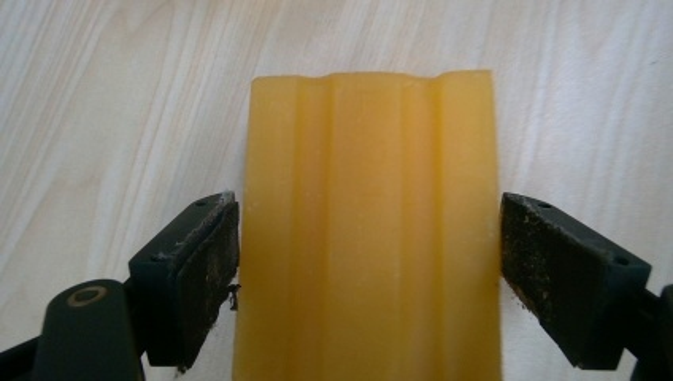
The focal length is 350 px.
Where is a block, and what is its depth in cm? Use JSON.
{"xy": [369, 183], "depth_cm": 8.1}
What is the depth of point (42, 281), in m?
0.137
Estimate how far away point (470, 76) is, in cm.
9.9
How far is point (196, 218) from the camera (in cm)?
8.0
